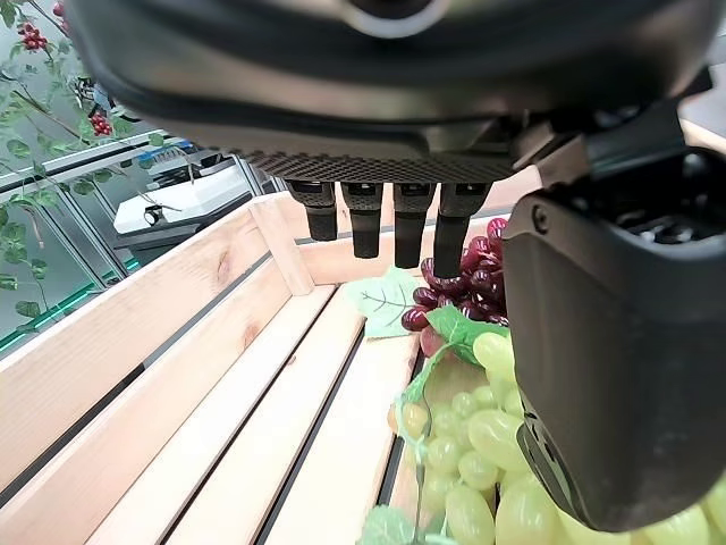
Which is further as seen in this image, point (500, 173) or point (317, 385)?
point (317, 385)

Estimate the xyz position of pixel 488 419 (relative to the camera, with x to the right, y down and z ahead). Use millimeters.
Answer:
(48, 61, 156)

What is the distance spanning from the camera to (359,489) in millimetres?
186

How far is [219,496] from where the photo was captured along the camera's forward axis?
0.211m

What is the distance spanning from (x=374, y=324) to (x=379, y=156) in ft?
0.807

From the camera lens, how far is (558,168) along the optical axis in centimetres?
6.5

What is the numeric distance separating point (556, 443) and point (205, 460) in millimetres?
238

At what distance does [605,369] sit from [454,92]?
53 mm

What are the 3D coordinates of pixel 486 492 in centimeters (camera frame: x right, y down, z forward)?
(4.7, 9.5, 15.8)

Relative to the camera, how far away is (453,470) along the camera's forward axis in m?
0.168

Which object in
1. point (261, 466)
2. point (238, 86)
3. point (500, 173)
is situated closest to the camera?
point (238, 86)

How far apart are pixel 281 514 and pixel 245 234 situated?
11.78 inches

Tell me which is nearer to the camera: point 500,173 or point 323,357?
point 500,173

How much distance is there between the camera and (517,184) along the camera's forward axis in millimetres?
335

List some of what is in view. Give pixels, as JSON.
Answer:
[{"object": "green leaf", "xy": [389, 301]}]

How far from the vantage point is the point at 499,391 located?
6.65 inches

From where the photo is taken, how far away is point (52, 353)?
0.755 feet

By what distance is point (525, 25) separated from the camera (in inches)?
1.79
